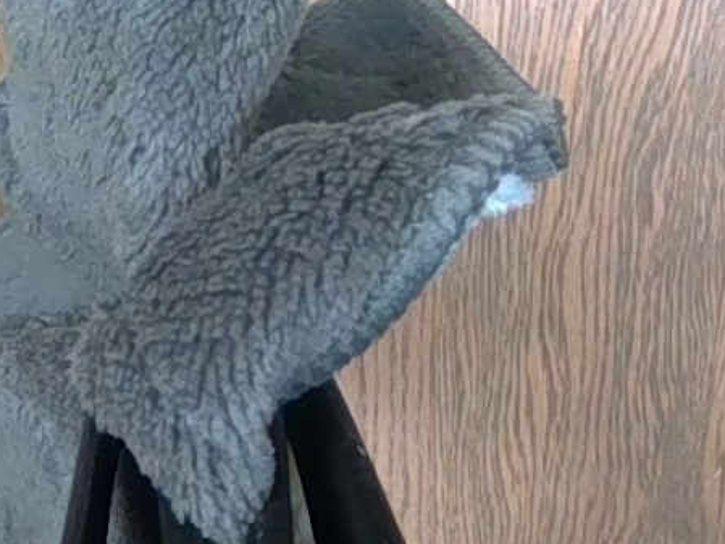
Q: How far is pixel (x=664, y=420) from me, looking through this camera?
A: 52.0 cm
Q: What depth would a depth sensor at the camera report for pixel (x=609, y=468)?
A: 52.3 cm
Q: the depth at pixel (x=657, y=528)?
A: 54.2 cm
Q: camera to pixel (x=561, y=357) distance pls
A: 49.5 cm
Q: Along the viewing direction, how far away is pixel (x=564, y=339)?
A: 49.2 cm
